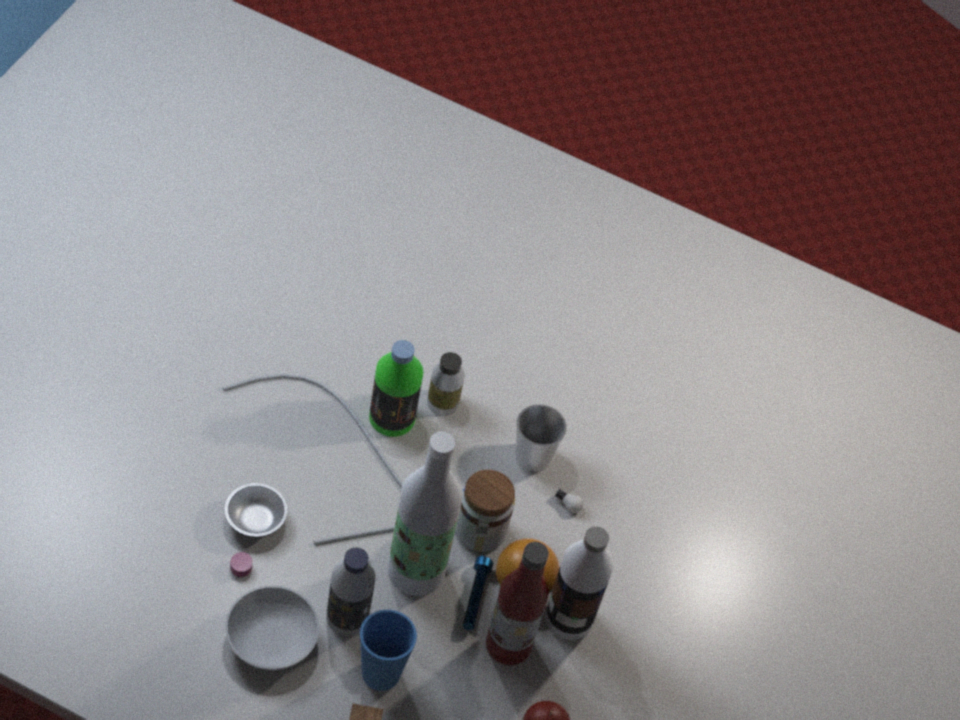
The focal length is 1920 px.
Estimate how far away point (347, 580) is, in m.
2.340
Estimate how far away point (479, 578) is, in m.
2.484
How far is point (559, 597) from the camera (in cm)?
241.0
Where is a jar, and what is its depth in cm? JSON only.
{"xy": [485, 510], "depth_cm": 245.0}
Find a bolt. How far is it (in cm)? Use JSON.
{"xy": [477, 590], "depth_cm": 247.2}
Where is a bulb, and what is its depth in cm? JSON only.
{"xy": [570, 501], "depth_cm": 257.1}
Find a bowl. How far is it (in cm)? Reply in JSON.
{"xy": [272, 627], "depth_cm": 241.9}
